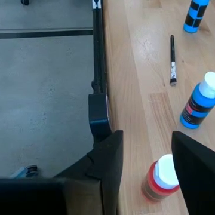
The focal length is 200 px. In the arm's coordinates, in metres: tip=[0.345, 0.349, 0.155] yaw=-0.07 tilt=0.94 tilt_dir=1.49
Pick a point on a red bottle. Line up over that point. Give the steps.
Red bottle: pixel (159, 175)
Going straight down, the gripper lands at: (138, 192)
Error right in the picture ≈ 0.014 m
Error up in the picture ≈ -0.004 m
Picture right, in the arm's axes = (cos(yaw), sin(yaw)) = (cos(-0.07), sin(-0.07)) = (0.998, -0.070)
Picture up, in the arm's axes = (-sin(yaw), cos(yaw)) = (0.070, 0.998)
Move = error right × picture right + error up × picture up = 0.014 × (0.998, -0.070) + (-0.004) × (0.070, 0.998) = (0.014, -0.005) m
Goal = tip + move = (0.345, 0.349) + (0.014, -0.005) = (0.359, 0.344) m
Length of the move = √(0.014² + (-0.005)²) = 0.015 m
Lined up before moving (within 0.02 m)? 0.015 < 0.02, so yes
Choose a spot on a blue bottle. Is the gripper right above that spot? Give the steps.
Blue bottle: pixel (199, 102)
Going straight down, the gripper lands at: (138, 192)
Error right in the picture ≈ 0.076 m
Error up in the picture ≈ 0.097 m
Picture right, in the arm's axes = (cos(yaw), sin(yaw)) = (cos(-0.07), sin(-0.07)) = (0.998, -0.070)
Picture up, in the arm's axes = (-sin(yaw), cos(yaw)) = (0.070, 0.998)
Move = error right × picture right + error up × picture up = 0.076 × (0.998, -0.070) + 0.097 × (0.070, 0.998) = (0.083, 0.091) m
Goal = tip + move = (0.345, 0.349) + (0.083, 0.091) = (0.428, 0.440) m
Length of the move = √(0.083² + 0.091²) = 0.123 m
Lined up (within 0.02 m)? 0.123 ≥ 0.02, so no
